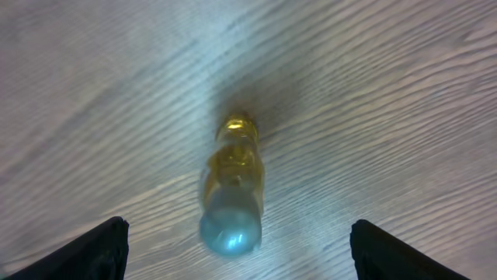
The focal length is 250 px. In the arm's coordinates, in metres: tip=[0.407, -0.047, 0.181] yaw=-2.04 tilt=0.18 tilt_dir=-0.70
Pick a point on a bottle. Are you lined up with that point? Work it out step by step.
Bottle: pixel (231, 194)
Spot straight below the gripper: (243, 181)
Gap right in the picture ≈ -0.006 m
Gap up in the picture ≈ -0.004 m
Picture right, in the arm's axes = (cos(yaw), sin(yaw)) = (cos(-2.04), sin(-2.04)) = (-0.452, -0.892)
Picture up, in the arm's axes = (-sin(yaw), cos(yaw)) = (0.892, -0.452)
Move = gap right × picture right + gap up × picture up = -0.006 × (-0.452, -0.892) + (-0.004) × (0.892, -0.452) = (-0.001, 0.007) m
Target = tip + move = (0.407, -0.047) + (-0.001, 0.007) = (0.406, -0.040) m
Length of the move = √((-0.001)² + 0.007²) = 0.007 m
Lined up (within 0.02 m)? 0.007 < 0.02, so yes
